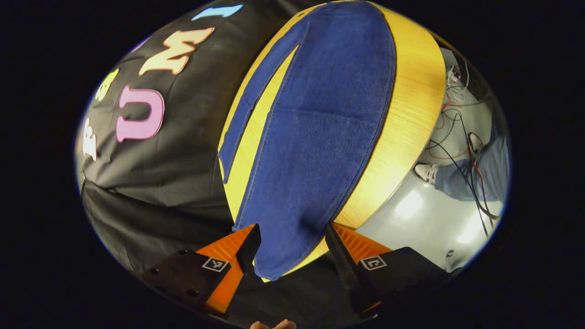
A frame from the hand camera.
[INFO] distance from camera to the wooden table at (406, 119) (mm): 89
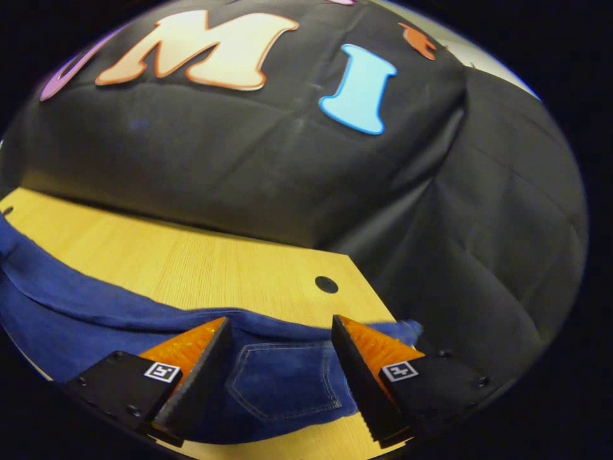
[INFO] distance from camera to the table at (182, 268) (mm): 288
